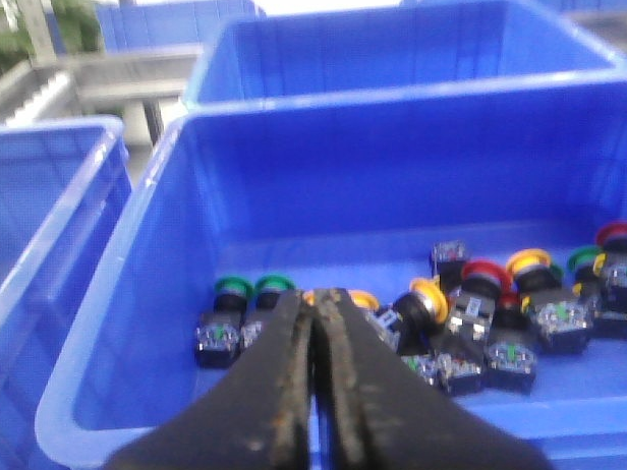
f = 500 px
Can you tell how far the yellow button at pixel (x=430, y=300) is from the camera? 38.8 centimeters
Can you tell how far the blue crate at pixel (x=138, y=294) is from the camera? 30.8 centimeters
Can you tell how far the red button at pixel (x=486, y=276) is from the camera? 40.2 centimeters
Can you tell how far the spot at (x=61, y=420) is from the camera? 21.6 centimeters
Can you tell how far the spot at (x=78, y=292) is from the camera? 33.6 centimeters
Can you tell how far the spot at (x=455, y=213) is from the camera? 51.1 centimeters
